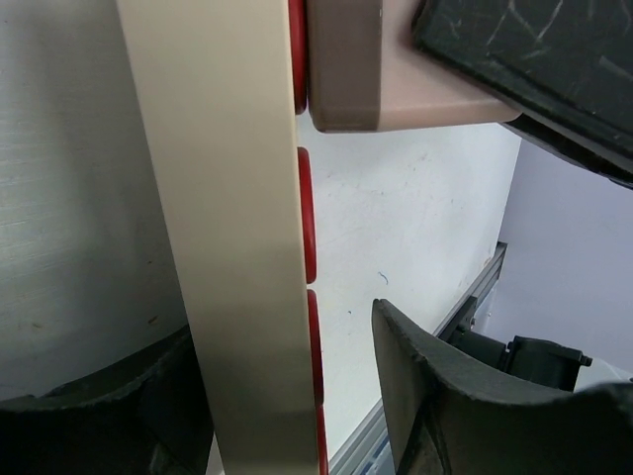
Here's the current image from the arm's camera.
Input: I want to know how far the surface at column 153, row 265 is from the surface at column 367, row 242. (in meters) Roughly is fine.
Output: Around 0.15 m
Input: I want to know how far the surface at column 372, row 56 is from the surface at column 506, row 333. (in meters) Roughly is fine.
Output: Around 0.80 m
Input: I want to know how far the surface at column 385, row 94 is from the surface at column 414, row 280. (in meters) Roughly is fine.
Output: Around 0.28 m
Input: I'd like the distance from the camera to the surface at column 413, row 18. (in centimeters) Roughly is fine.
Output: Around 7 cm
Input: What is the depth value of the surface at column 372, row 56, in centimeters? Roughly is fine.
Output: Around 7 cm
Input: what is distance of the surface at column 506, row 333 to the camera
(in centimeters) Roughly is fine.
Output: Around 76 cm
